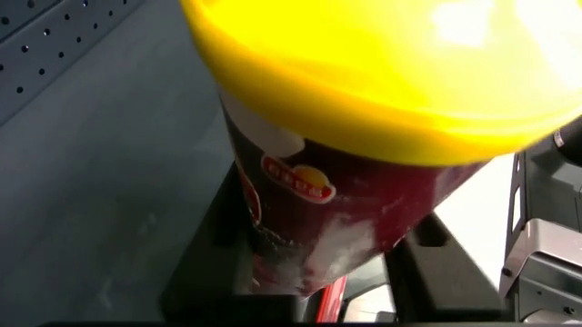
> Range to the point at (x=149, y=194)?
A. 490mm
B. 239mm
B. 239mm
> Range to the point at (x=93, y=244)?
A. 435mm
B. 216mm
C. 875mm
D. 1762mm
B. 216mm
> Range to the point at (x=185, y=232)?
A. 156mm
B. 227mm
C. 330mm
B. 227mm
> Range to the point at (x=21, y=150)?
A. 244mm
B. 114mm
A. 244mm
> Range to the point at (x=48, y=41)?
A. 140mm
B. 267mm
B. 267mm
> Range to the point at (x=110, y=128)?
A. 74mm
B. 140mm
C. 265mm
C. 265mm
